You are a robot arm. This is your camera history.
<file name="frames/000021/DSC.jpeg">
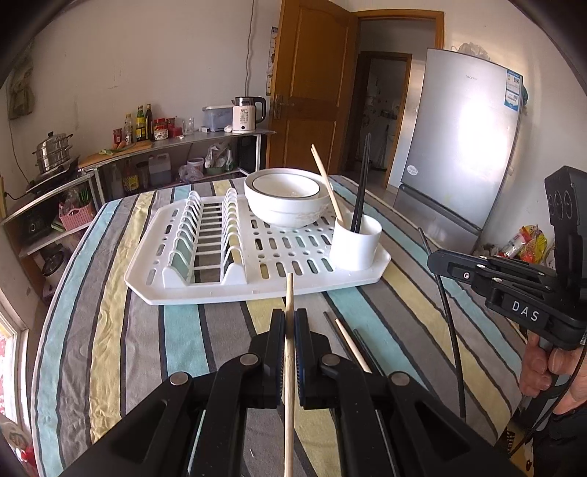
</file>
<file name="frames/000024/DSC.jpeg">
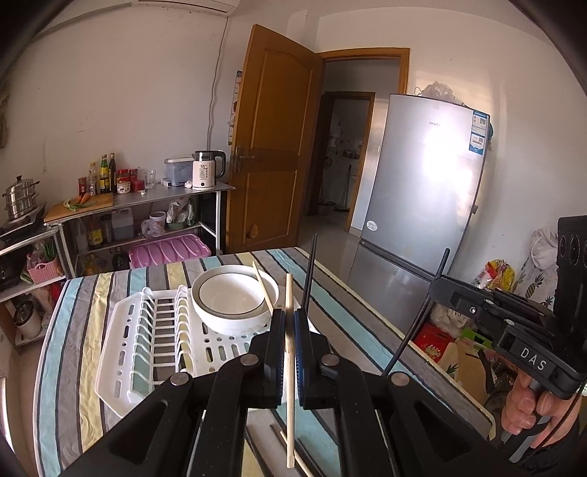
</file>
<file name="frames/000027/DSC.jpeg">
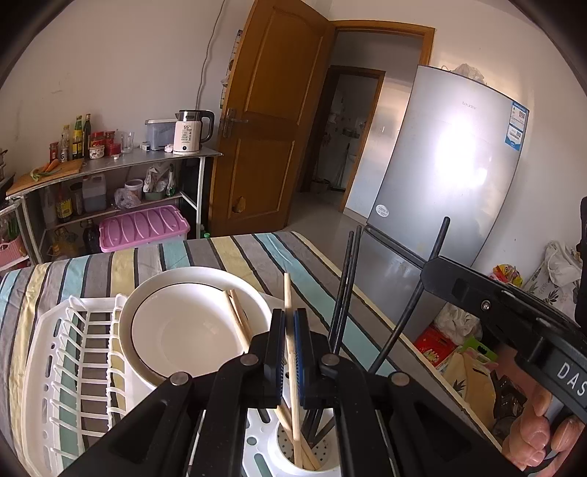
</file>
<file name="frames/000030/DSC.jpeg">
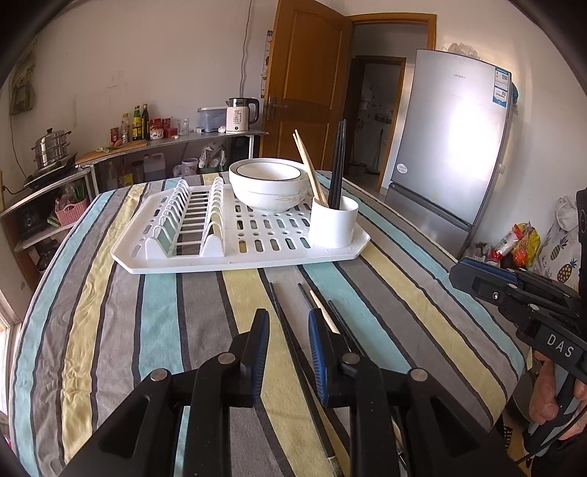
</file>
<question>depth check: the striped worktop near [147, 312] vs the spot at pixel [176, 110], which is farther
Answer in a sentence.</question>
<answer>The spot at pixel [176, 110] is more distant.</answer>
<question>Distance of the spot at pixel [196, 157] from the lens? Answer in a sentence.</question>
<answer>The spot at pixel [196, 157] sits about 149.9 centimetres away.</answer>
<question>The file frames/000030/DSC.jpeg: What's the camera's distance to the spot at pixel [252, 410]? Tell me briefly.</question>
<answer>14.8 centimetres from the camera.</answer>
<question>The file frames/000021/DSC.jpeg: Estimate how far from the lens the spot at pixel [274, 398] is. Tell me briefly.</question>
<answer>Around 6.8 centimetres.</answer>
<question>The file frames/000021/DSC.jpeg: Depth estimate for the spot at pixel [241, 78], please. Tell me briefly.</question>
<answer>129.6 centimetres.</answer>
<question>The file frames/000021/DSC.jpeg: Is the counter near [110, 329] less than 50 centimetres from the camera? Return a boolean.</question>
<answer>true</answer>
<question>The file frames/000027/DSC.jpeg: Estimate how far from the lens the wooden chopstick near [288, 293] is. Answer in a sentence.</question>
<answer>I'd say 14.3 centimetres.</answer>
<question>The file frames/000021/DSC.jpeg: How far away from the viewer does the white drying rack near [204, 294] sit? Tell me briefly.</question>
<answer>Depth: 25.3 centimetres.</answer>
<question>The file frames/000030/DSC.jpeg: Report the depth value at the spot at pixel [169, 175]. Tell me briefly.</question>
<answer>Looks like 138.5 centimetres.</answer>
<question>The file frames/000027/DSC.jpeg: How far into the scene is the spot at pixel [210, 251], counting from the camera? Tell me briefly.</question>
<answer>Around 41.3 centimetres.</answer>
